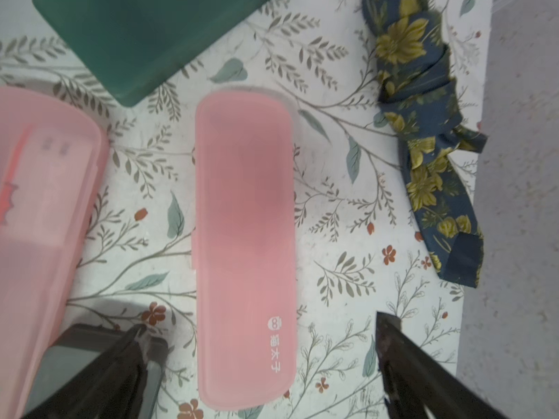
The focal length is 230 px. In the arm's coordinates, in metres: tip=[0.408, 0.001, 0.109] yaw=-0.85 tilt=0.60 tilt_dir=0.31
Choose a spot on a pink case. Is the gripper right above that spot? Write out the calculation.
Pink case: pixel (15, 184)
Going straight down, the gripper lands at: (233, 283)
Error right in the image: about -0.136 m
Error up in the image: about 0.065 m
Image right, in the arm's axes = (cos(yaw), sin(yaw)) = (cos(-0.85), sin(-0.85)) = (0.660, -0.751)
Image up, in the arm's axes = (-sin(yaw), cos(yaw)) = (0.751, 0.660)
Move = error right * image right + error up * image up = -0.136 * (0.660, -0.751) + 0.065 * (0.751, 0.660) = (-0.041, 0.145) m
Goal = tip + move = (0.408, 0.001) + (-0.041, 0.145) = (0.367, 0.146) m
Length of the move = sqrt((-0.041)^2 + 0.145^2) = 0.151 m
Lined up (within 0.02 m)? 0.151 >= 0.02, so no
